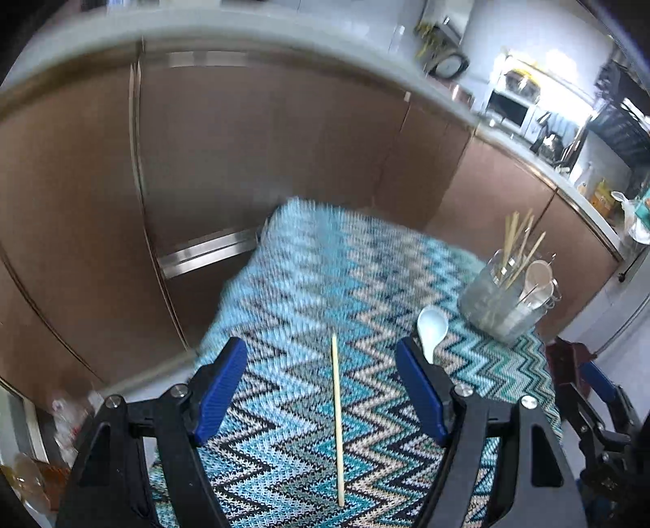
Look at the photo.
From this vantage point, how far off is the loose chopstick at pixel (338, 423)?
Estimated at 8.4 in.

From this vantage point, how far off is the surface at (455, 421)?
Estimated at 2.5 in.

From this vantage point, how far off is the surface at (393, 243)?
Estimated at 17.8 in.

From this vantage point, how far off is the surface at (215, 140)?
Estimated at 11.3 in.

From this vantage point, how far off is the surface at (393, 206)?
Estimated at 31.2 in.

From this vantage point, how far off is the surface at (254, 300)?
Estimated at 11.6 in.

